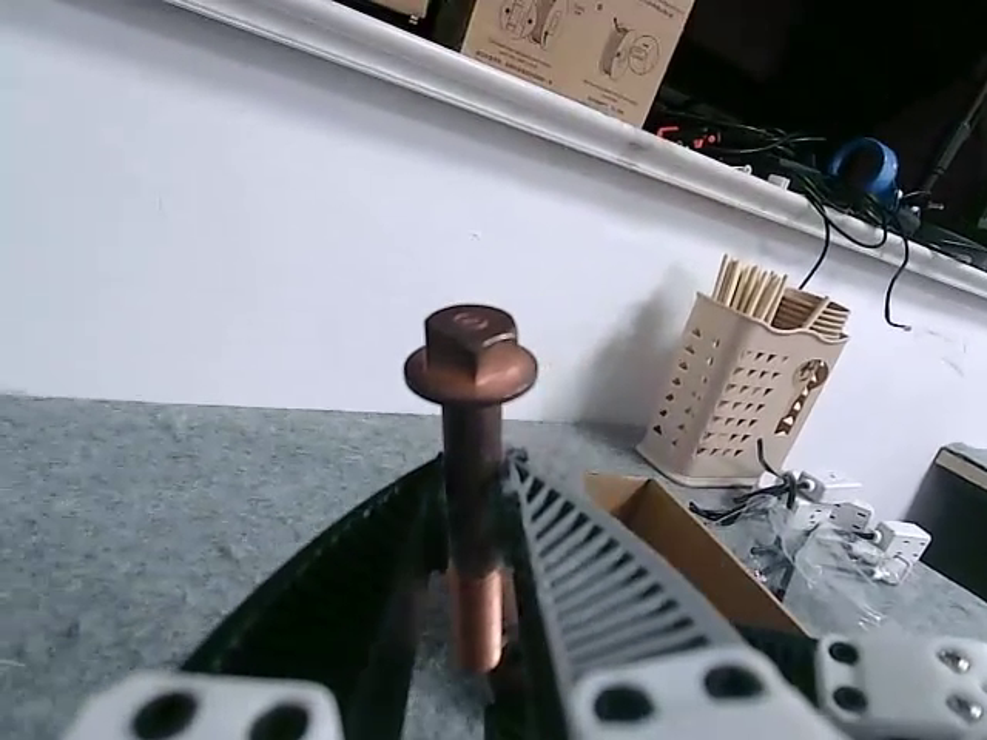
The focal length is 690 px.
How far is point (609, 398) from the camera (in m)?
0.680
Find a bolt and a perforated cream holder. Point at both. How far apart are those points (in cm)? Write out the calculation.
Bolt: pixel (471, 369), depth ≈ 10.6 cm
Perforated cream holder: pixel (745, 381), depth ≈ 59.9 cm
Gap in the image plane ≈ 22.0 cm
Depth gap = 59.9 - 10.6 = 49.3 cm
Total distance = sqrt(gap in the image plane^2 + depth gap^2) = sqrt(22.0^2 + 49.3^2) = 54.0 cm
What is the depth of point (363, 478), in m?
0.450
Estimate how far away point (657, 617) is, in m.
0.083
